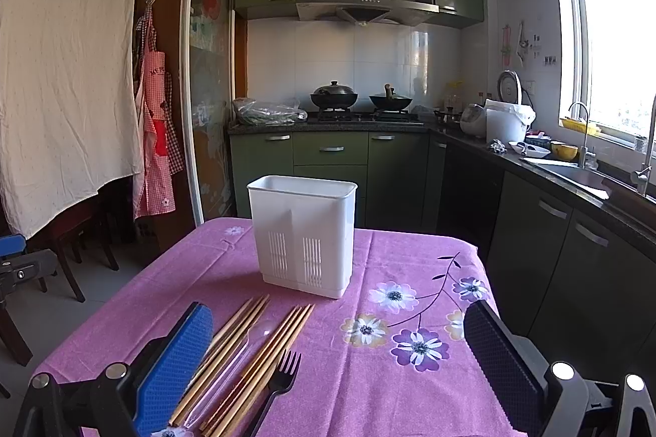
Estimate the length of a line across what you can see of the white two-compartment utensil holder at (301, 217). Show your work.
Real size ≈ 16.4 cm
Edges: (296, 289), (303, 178)
Size in the image = √((303 − 296)² + (289 − 178)²) = 111 px
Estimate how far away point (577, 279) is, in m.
0.66
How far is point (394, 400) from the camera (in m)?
0.28
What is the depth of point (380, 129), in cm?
186.0
